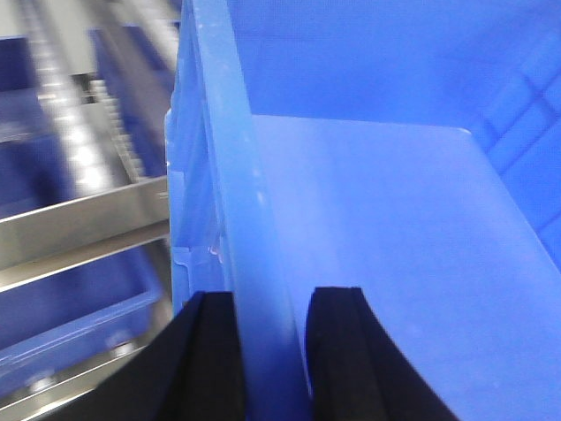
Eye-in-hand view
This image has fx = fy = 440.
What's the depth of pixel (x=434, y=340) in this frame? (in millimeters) Roughly 301 millimeters from the viewpoint.
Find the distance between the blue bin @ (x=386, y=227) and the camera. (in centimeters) 34.3 centimeters.
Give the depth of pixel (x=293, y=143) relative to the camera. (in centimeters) Maybe 35.8 centimeters.
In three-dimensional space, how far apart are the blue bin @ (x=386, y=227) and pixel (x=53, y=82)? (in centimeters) Around 45.8 centimeters, point to point.
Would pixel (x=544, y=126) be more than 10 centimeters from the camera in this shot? yes
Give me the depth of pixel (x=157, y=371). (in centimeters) Its depth is about 7.5 centimeters.
